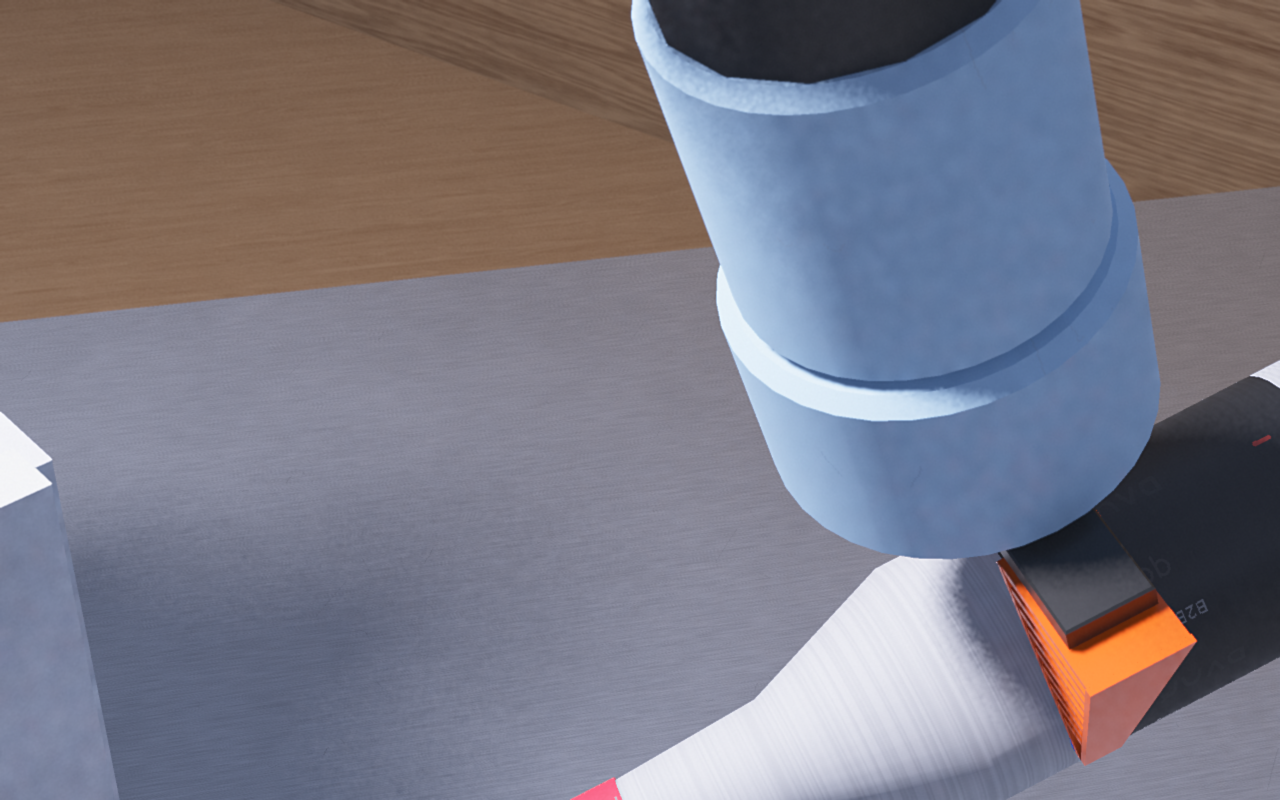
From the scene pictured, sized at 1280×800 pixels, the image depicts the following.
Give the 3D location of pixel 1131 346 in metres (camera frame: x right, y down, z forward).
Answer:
(0.088, -0.010, 0.355)

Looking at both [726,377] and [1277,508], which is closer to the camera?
[1277,508]

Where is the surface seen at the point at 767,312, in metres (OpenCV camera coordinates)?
(0.022, -0.015, 0.342)

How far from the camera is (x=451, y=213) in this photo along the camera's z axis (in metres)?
2.754

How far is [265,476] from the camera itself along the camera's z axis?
85.2 centimetres

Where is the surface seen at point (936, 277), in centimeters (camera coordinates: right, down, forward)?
(4.8, -2.0, 32.0)

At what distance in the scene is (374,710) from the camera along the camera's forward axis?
29.15 inches

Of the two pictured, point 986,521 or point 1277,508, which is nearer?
point 986,521

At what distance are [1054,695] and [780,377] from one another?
109 millimetres

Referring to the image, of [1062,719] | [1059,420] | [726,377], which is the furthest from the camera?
[726,377]

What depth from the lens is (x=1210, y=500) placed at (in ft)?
1.426

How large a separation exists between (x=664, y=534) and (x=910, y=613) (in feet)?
1.285

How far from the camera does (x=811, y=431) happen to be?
0.356m

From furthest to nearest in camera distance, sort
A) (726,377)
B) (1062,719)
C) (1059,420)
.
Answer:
1. (726,377)
2. (1062,719)
3. (1059,420)

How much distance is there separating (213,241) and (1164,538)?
2367 mm

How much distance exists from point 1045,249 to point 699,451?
549mm

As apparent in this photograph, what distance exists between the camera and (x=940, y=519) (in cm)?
36.2

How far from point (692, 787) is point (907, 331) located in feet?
0.502

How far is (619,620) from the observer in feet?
2.567

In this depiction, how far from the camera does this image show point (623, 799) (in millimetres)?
446

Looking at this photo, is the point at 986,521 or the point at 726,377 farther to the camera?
the point at 726,377

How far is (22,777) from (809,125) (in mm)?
177

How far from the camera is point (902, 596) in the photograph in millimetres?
441
